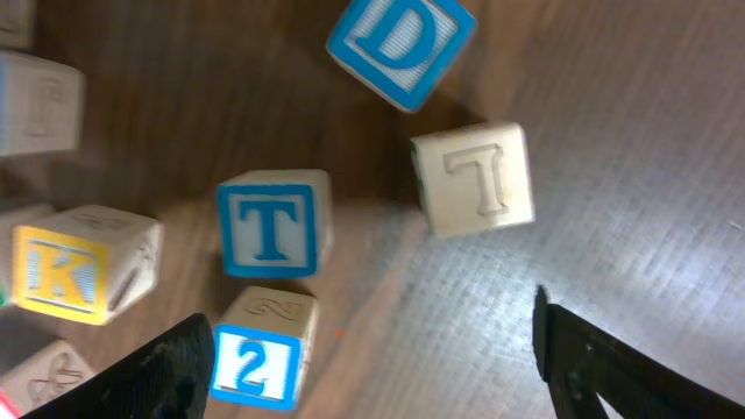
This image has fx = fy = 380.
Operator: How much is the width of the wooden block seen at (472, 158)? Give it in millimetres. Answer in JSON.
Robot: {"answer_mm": 31}
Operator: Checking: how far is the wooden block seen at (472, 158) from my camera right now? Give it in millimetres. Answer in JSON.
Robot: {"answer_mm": 108}
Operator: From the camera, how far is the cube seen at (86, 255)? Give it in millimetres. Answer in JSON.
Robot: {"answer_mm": 120}
